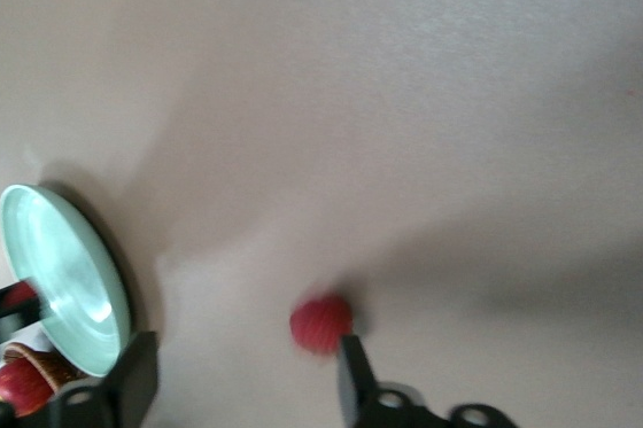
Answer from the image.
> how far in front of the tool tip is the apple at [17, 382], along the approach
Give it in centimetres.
About 30 cm.
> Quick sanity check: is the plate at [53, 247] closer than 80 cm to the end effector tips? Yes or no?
Yes.
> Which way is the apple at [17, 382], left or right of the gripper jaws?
Left.
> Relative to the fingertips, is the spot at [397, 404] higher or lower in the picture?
Lower.
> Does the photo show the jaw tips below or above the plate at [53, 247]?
Below.
